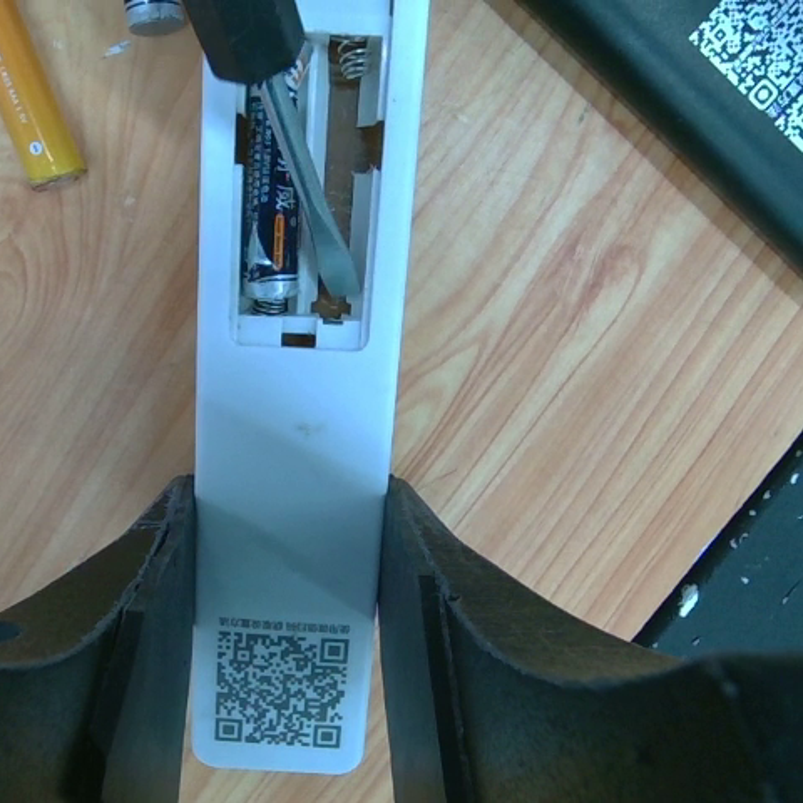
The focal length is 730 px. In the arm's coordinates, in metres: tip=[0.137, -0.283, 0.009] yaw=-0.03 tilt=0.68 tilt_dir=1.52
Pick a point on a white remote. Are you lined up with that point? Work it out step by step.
White remote: pixel (296, 419)
Where the gripper would land if lowered straight down: (290, 492)
Gap right in the image ≈ 0.001 m
Gap up in the image ≈ 0.020 m
Image right, in the arm's axes = (cos(yaw), sin(yaw)) = (cos(-0.03), sin(-0.03)) = (1.000, -0.030)
Image up, in the arm's axes = (-sin(yaw), cos(yaw)) = (0.030, 1.000)
Move = gap right × image right + gap up × image up = 0.001 × (1.000, -0.030) + 0.020 × (0.030, 1.000) = (0.002, 0.020) m
New position = tip + move = (0.137, -0.283) + (0.002, 0.020) = (0.139, -0.263) m
Length of the move = √(0.002² + 0.020²) = 0.02010 m
Lined up (within 0.02 m)? 0.02010 ≥ 0.02, so no
